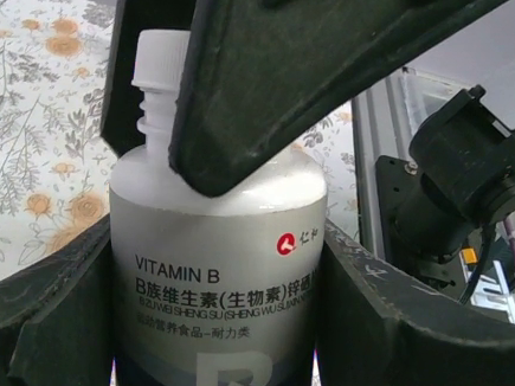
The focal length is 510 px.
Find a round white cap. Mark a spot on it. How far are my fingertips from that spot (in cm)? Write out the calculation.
Where the fingertips would meet: pixel (215, 226), depth ≈ 14.9 cm
Round white cap: pixel (162, 44), depth ≈ 9.8 cm
Forward = object depth − fingertip depth = 9.8 − 14.9 = -5.1 cm
Right of the fingertips ≈ -0.9 cm
Down from the fingertips ≈ -4.1 cm
Distance = √(forward² + right² + down²) = √((-5.1)² + (-0.9)² + (-4.1)²) = 6.6 cm
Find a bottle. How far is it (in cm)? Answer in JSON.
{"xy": [214, 256], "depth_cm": 9.8}
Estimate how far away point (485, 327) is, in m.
0.070
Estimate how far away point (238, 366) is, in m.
0.104
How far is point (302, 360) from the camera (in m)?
0.114
